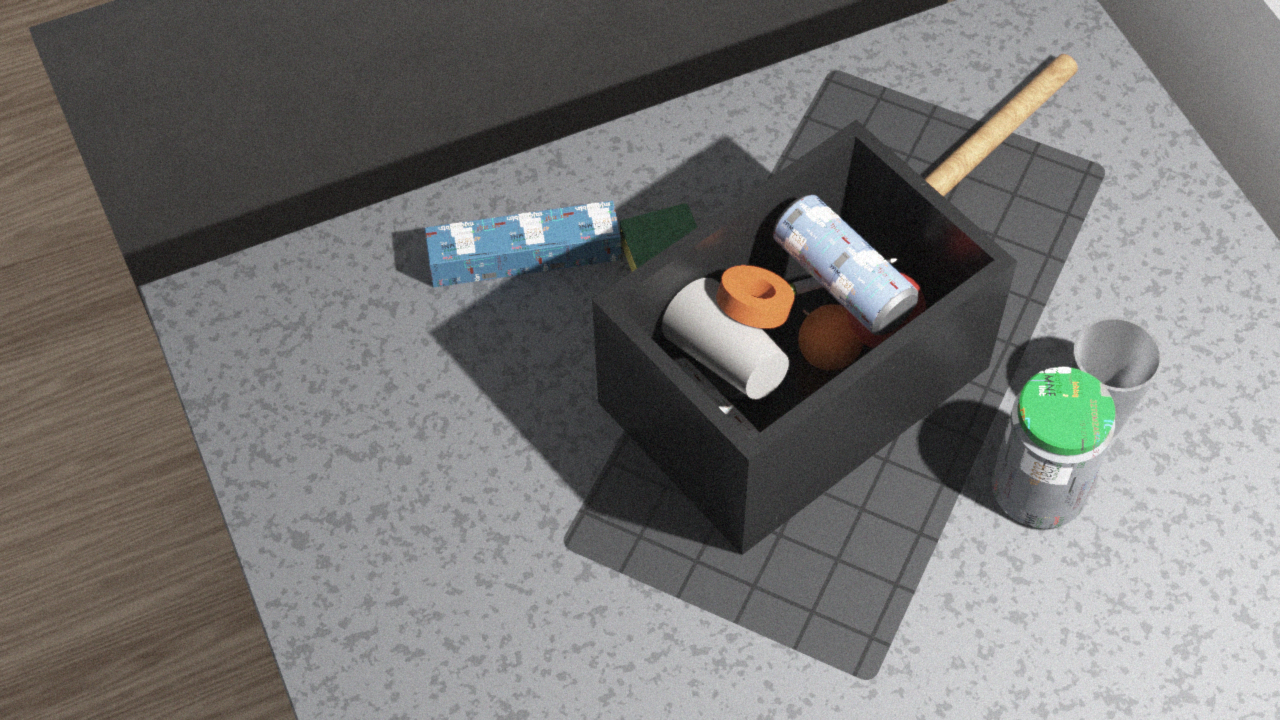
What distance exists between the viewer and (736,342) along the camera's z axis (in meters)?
1.641

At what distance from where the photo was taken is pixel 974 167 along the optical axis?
188.4 centimetres

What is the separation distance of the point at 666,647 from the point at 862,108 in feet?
2.020

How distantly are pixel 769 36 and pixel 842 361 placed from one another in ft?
2.213

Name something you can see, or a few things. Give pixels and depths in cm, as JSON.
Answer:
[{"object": "cup", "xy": [1119, 361], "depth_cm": 171.5}]

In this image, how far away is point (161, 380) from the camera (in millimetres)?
2648

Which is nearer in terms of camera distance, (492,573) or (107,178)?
(492,573)

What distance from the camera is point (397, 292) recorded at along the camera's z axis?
5.990 ft

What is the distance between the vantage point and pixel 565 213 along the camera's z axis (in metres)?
1.824

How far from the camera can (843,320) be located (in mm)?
1729

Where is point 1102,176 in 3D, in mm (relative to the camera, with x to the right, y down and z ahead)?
(452, -179, 1888)

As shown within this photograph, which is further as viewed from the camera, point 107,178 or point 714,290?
point 107,178

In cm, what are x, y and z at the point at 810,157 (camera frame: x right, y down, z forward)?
(14.9, -17.7, 169.1)

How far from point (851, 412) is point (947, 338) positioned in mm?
110

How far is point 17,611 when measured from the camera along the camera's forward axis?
8.095 feet

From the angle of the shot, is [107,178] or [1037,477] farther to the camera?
[107,178]

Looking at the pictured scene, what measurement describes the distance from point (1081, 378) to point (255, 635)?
1247 millimetres

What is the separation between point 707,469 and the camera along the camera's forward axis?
1622 millimetres
